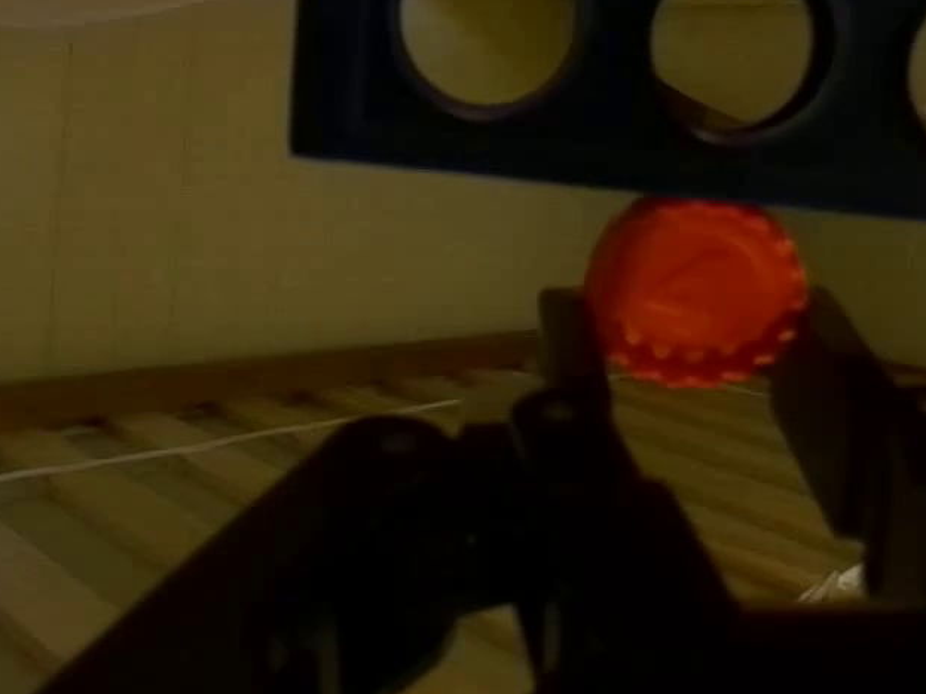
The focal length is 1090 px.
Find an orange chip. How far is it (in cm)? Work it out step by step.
Pixel: (699, 284)
Endpoints: (583, 293), (807, 293)
Size in pixels = 807 - 583 = 224 px
Real size ≈ 3.3 cm
Depth = focal length * real size / size in pixels = 1090 * 3.3 / 224 = 16.1 cm
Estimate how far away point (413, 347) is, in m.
1.778
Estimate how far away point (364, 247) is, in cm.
169.2
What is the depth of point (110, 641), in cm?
9.1
